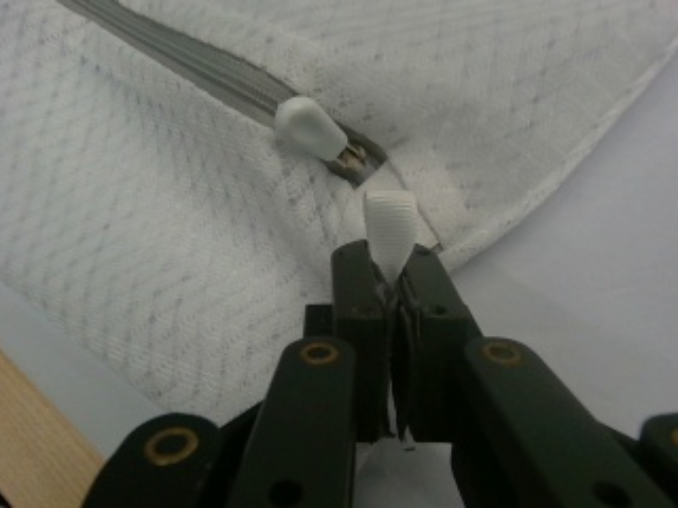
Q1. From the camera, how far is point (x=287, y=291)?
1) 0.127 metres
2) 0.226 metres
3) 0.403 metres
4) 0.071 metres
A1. 1) 0.127 metres

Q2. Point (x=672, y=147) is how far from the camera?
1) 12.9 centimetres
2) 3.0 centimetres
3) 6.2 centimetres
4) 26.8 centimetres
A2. 1) 12.9 centimetres

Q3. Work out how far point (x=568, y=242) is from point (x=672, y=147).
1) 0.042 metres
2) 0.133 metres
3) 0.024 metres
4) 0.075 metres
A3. 1) 0.042 metres

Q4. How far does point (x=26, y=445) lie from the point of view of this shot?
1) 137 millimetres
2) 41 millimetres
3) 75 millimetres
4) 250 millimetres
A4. 1) 137 millimetres

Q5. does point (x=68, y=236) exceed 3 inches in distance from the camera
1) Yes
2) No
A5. 1) Yes

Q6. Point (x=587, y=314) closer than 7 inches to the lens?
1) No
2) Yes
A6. 2) Yes

